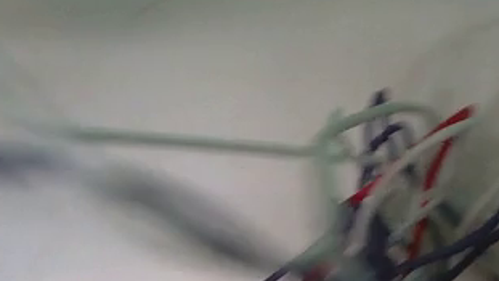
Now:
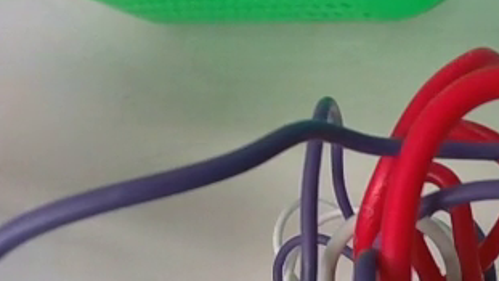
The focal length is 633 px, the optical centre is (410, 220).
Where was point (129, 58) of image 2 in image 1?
out of view
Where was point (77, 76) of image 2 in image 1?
out of view
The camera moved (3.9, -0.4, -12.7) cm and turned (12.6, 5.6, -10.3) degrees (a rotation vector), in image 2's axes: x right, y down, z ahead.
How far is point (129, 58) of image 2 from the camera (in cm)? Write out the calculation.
In image 1: out of view, so can't triangulate
Estimated depth ≈ 35.3 cm
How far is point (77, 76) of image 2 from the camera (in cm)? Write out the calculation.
In image 1: out of view, so can't triangulate
Estimated depth ≈ 36.6 cm
